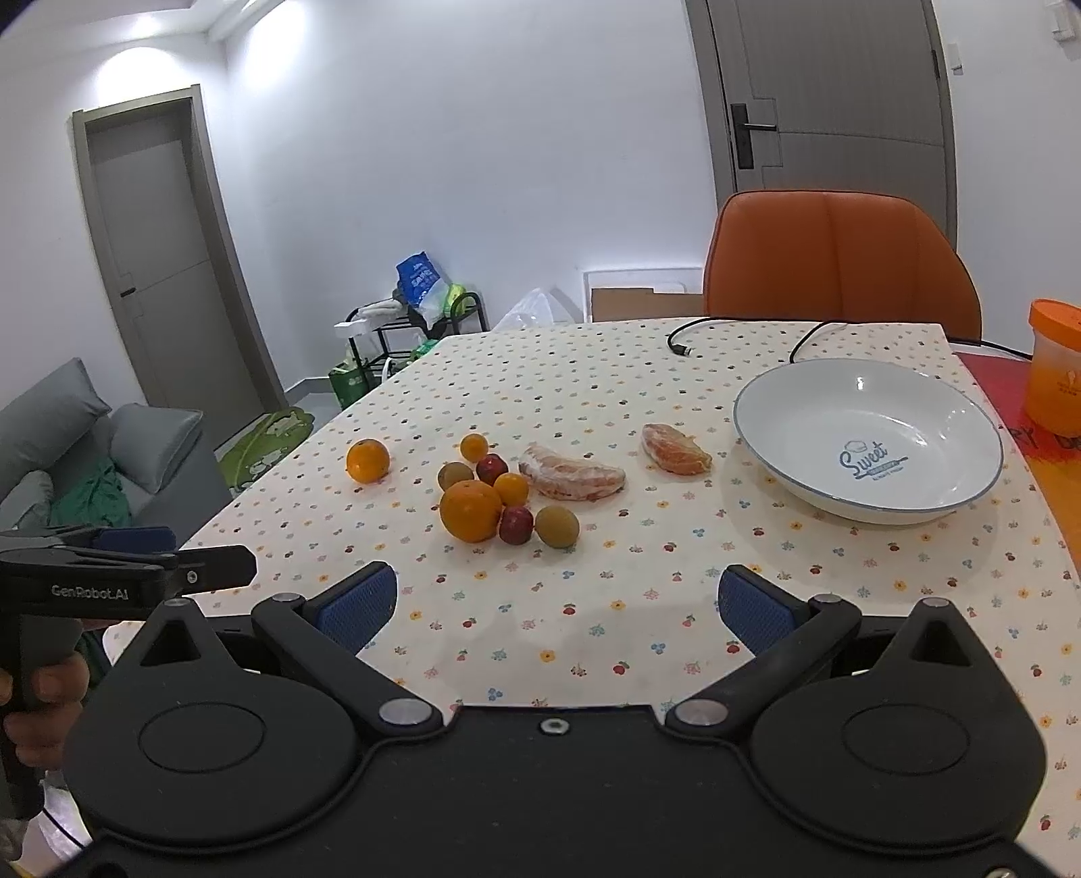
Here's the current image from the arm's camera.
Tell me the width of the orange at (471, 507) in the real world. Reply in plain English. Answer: 42 millimeters wide.
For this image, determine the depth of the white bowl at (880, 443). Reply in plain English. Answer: Its depth is about 330 millimeters.
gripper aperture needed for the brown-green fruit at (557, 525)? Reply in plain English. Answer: I'd estimate 27 millimeters.
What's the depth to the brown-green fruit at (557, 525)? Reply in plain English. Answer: 305 millimeters or so.
